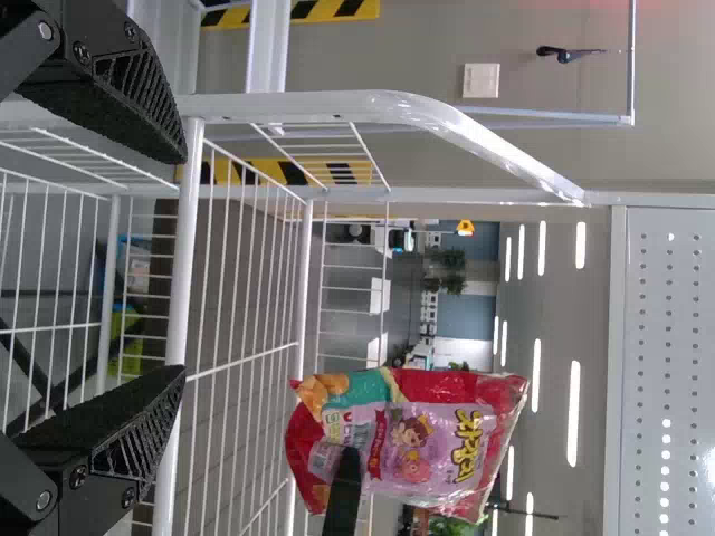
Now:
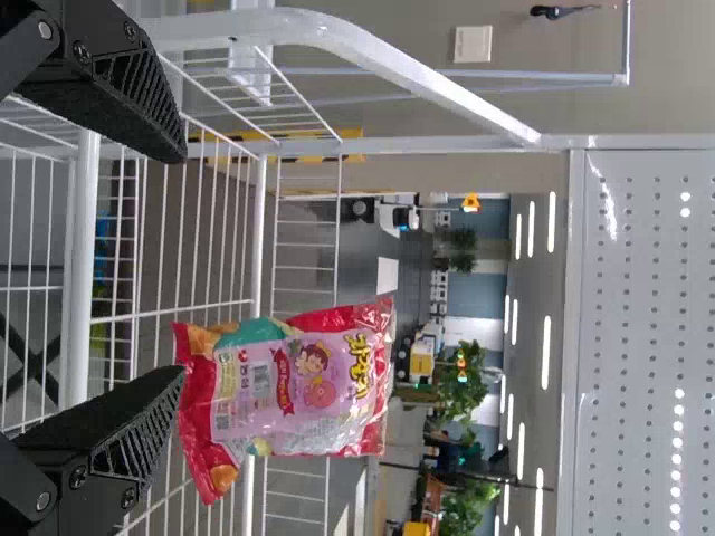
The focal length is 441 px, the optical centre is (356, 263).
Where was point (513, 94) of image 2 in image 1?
[520, 129]
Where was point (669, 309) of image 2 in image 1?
[709, 363]
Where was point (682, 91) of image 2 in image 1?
[681, 132]
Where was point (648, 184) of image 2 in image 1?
[687, 241]
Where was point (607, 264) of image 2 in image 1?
[648, 317]
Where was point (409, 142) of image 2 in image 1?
[456, 192]
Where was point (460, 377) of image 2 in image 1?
hidden
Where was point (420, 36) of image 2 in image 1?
[430, 70]
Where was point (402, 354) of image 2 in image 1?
hidden
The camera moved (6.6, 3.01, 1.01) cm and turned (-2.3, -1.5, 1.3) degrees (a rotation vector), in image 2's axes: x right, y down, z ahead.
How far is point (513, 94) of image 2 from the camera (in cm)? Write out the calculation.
In image 1: (520, 129)
Lens distortion: small
Corrected for the turn = (520, 129) rotated by (2.3, 1.5, -1.3) degrees = (532, 104)
Shift in x = 532 - 513 = 19 px
Pixels from centre = 532 - 356 = 176 px
Depth = (focal length * move right - pixels from centre * move ahead) / shift = (441 * 6.6 - 176 * 1.01) / 19 = (2910.6 - 177.76) / 19 = 2732.84 / 19 = 143.8 cm
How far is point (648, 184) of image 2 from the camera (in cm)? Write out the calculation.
In image 1: (687, 241)
Lens distortion: small
Corrected for the turn = (687, 241) rotated by (2.3, 1.5, -1.3) degrees = (706, 215)
Shift in x = 706 - 648 = 58 px
Pixels from centre = 706 - 356 = 350 px
Depth = (focal length * move right - pixels from centre * move ahead) / shift = (441 * 6.6 - 350 * 1.01) / 58 = (2910.6 - 353.5) / 58 = 2557.1 / 58 = 44.1 cm
